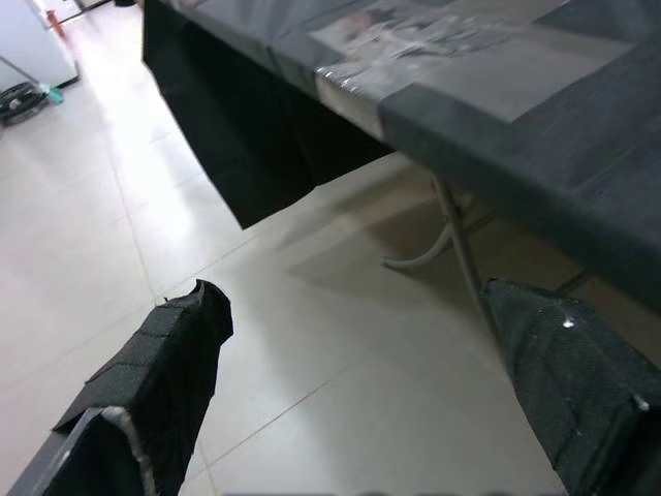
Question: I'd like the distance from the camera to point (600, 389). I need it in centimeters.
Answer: Close to 6.5 cm.

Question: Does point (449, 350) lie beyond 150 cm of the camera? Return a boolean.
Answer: False

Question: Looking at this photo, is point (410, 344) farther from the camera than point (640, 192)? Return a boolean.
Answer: True

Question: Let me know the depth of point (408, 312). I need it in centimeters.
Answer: 91.2 cm or so.

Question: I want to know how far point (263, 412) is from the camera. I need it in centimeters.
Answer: Somewhere near 84.8 cm.

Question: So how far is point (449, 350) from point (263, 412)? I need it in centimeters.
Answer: ~39.7 cm

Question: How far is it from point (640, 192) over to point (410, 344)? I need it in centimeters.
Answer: ~79.5 cm

